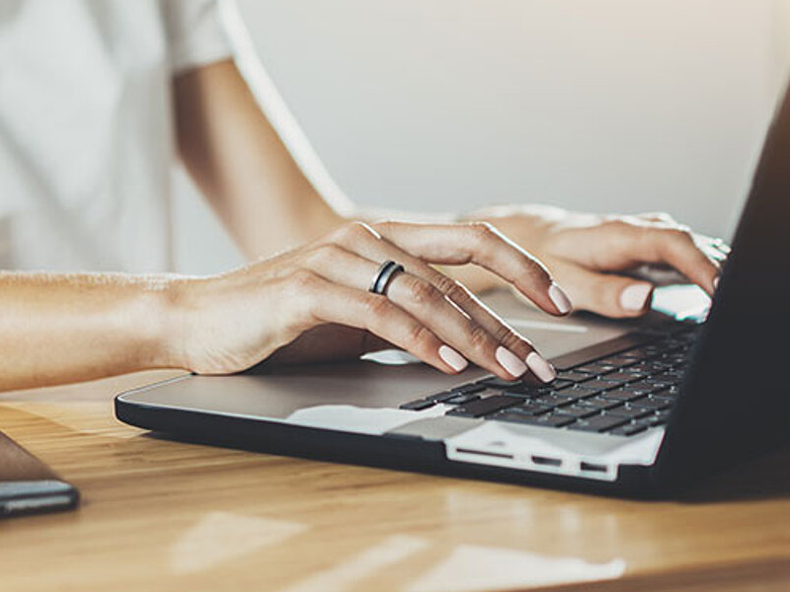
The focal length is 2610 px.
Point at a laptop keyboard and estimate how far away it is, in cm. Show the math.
Location: (583, 390)
Endpoints: (404, 408), (681, 374)
Span in the image = sqrt((681 - 404)^2 + (408 - 374)^2) = 279 px
True span ≈ 14.3 cm
Distance from the camera = focal length * true span / span in the image = 2610 * 14.3 / 279 = 133.8 cm
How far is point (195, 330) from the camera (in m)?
1.468
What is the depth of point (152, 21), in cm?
213.3
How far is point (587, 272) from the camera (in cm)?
167.3
